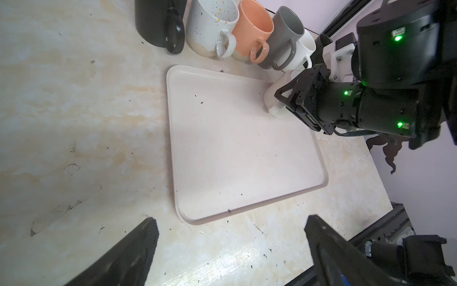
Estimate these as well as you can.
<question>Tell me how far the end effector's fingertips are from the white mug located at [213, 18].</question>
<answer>approx. 31.0 centimetres</answer>
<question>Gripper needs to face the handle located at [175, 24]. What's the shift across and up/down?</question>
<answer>left by 8.8 centimetres; up by 12.4 centimetres</answer>
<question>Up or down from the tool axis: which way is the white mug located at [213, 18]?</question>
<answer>up</answer>
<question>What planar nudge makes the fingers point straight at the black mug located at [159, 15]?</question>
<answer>left by 11.5 centimetres; up by 13.6 centimetres</answer>
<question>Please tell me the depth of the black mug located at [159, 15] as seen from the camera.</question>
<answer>approx. 26.3 centimetres</answer>
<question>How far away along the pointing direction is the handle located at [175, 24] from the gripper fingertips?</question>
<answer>approx. 24.9 centimetres</answer>
